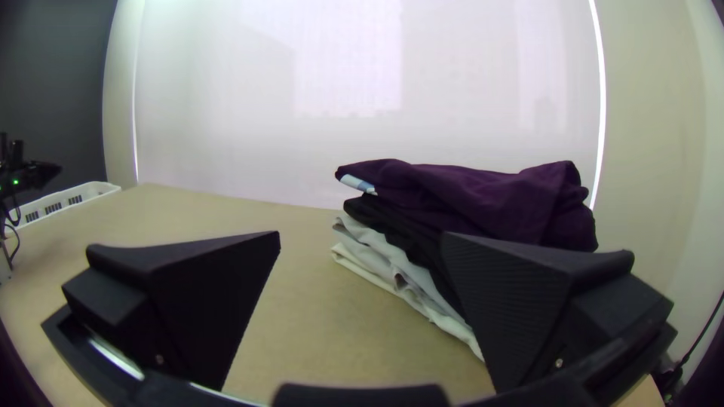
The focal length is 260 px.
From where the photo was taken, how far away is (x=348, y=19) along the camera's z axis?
621 millimetres

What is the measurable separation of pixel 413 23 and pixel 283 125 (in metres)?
0.461

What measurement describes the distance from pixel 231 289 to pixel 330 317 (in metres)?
0.221

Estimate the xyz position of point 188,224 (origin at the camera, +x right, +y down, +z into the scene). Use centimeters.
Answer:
(-36.8, 10.9, 44.9)

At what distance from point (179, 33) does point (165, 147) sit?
1.564 feet

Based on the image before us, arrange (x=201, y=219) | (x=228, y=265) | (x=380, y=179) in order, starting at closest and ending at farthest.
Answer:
1. (x=228, y=265)
2. (x=380, y=179)
3. (x=201, y=219)

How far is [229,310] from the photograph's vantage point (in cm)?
6.4

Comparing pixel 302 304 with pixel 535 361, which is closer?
pixel 535 361

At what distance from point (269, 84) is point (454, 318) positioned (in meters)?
0.729

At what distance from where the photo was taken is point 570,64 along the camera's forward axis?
51.5cm

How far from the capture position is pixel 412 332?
22.7 cm

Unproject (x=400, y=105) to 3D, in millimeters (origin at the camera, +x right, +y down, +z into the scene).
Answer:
(98, -171, 645)

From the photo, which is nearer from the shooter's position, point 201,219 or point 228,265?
point 228,265

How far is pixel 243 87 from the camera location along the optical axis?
2.357 feet

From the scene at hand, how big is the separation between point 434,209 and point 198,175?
88.4cm

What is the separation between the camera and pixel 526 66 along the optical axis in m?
0.553

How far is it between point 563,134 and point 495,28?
1.150 feet

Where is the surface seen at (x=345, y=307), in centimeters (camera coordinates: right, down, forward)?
(-1.9, 15.5, 26.8)

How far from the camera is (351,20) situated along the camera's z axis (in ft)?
2.035

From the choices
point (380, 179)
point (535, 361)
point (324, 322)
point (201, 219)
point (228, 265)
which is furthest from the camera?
point (201, 219)

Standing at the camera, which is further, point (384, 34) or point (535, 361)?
point (384, 34)

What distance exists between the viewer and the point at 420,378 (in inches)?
6.54

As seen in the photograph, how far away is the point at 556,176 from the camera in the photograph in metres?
0.212
